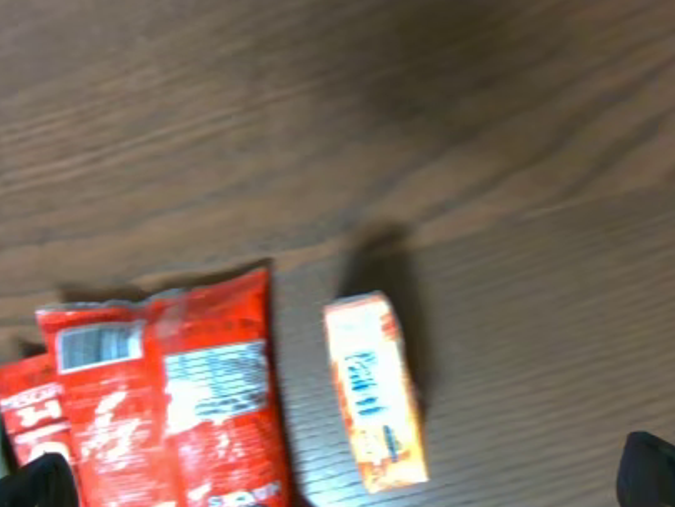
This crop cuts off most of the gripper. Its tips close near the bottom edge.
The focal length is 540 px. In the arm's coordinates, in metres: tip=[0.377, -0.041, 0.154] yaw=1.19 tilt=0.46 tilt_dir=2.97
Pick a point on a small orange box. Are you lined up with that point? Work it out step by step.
Small orange box: pixel (369, 369)
Spot straight below the gripper: (364, 390)
Gap right in the image ≈ 0.002 m
Gap up in the image ≈ 0.008 m
Image right, in the arm's axes = (cos(yaw), sin(yaw)) = (cos(1.19), sin(1.19)) = (0.372, 0.928)
Image up, in the arm's axes = (-sin(yaw), cos(yaw)) = (-0.928, 0.372)
Move = gap right × image right + gap up × image up = 0.002 × (0.372, 0.928) + 0.008 × (-0.928, 0.372) = (-0.007, 0.005) m
New position = tip + move = (0.377, -0.041) + (-0.007, 0.005) = (0.370, -0.036) m
Length of the move = √((-0.007)² + 0.005²) = 0.009 m
Lined up (within 0.02 m)? 0.009 < 0.02, so yes
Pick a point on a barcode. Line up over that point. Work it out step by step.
Barcode: pixel (99, 344)
Spot straight below the gripper: (364, 390)
Gap right in the image ≈ -0.120 m
Gap up in the image ≈ 0.015 m
Image right, in the arm's axes = (cos(yaw), sin(yaw)) = (cos(1.19), sin(1.19)) = (0.372, 0.928)
Image up, in the arm's axes = (-sin(yaw), cos(yaw)) = (-0.928, 0.372)
Move = gap right × image right + gap up × image up = -0.120 × (0.372, 0.928) + 0.015 × (-0.928, 0.372) = (-0.059, -0.106) m
New position = tip + move = (0.377, -0.041) + (-0.059, -0.106) = (0.318, -0.147) m
Length of the move = √((-0.059)² + (-0.106)²) = 0.121 m
Lined up before the move (within 0.02 m)? 0.121 ≥ 0.02, so no
